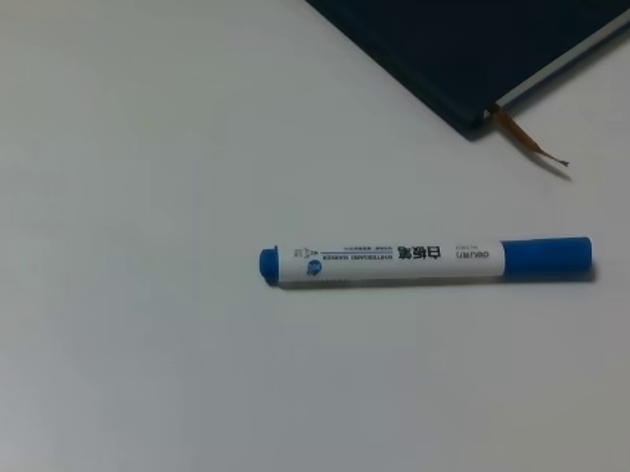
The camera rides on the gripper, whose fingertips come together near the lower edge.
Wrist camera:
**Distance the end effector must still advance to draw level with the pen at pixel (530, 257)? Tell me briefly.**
Estimated 248 millimeters.

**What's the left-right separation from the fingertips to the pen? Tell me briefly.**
Probably 125 millimeters right.

